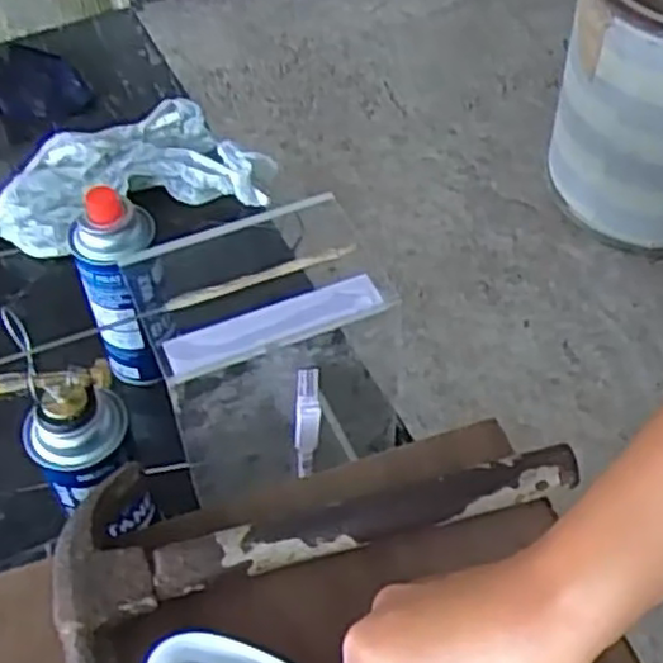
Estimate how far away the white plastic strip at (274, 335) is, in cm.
58.2
